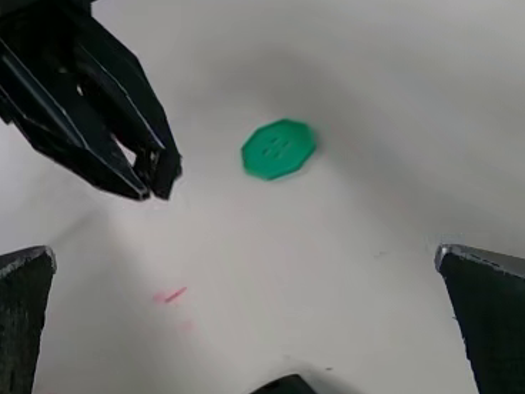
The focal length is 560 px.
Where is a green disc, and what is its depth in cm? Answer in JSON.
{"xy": [281, 146], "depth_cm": 33.6}
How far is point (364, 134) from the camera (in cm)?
31.9
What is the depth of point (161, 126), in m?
0.157
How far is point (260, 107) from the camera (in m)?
0.375
